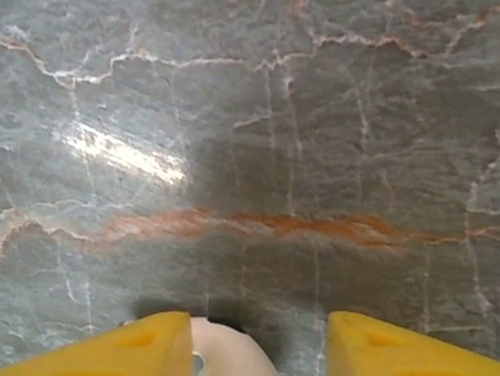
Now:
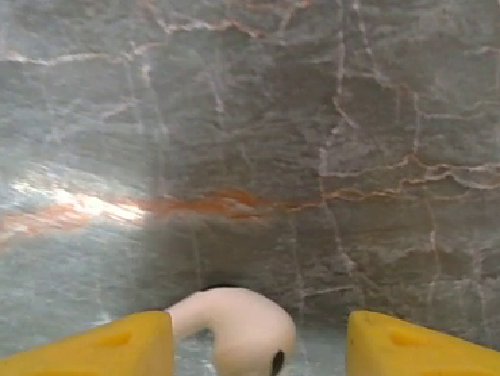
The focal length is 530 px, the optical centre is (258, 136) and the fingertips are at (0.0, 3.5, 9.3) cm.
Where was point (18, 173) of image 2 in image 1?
[135, 175]
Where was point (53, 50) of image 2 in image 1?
[187, 52]
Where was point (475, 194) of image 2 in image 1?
out of view
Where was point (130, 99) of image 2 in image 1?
[265, 111]
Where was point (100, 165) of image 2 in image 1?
[224, 176]
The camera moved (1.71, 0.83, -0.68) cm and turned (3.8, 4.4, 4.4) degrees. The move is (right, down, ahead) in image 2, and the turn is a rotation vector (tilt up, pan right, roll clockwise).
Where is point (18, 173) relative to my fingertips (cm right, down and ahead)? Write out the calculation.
Same point in image 1: (135, 175)
Lens distortion: small
With the camera's turn undone = (135, 175) rotated by (-3.8, -4.4, -4.4) degrees = (95, 223)
Shift in x = 95 - 18 = 77 px
Pixels from centre = 95 - 258 = -163 px
Depth = (focal length * move right - pixels from centre * move ahead) / shift = (530 * 1.71 - (-163) * (-0.68)) / 77 = (906.3 - 110.84) / 77 = 795.46 / 77 = 10.3 cm
Right of the camera = (x - centre x) * depth / focal length = (18 - 258) * 10.3 / 530 = -4.7 cm
Down from the camera = (y - centre y) * depth / focal length = (173 - 136) * 10.3 / 530 = 0.7 cm
Offset = (right, down, depth) - fingertips = (-4.7, 0.7, 10.3) - (0.0, 3.5, 9.3) = (-4.7, -2.8, 1.0) cm
Would closing now pinch that exact spot? no
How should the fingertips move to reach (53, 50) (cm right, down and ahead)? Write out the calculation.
Same point in image 1: (187, 52)
Lens distortion: small
With the camera's turn undone = (187, 52) rotated by (-3.8, -4.4, -4.4) degrees = (141, 94)
Shift in x = 141 - 53 = 88 px
Pixels from centre = 141 - 258 = -117 px
Depth = (focal length * move right - pixels from centre * move ahead) / shift = (530 * 1.71 - (-117) * (-0.68)) / 88 = (906.3 - 79.56) / 88 = 826.74 / 88 = 9.4 cm
Right of the camera = (x - centre x) * depth / focal length = (53 - 258) * 9.4 / 530 = -3.6 cm
Down from the camera = (y - centre y) * depth / focal length = (50 - 136) * 9.4 / 530 = -1.5 cm
Offset = (right, down, depth) - fingertips = (-3.6, -1.5, 9.4) - (0.0, 3.5, 9.3) = (-3.6, -5.0, 0.1) cm
Would closing now pinch that exact spot? no
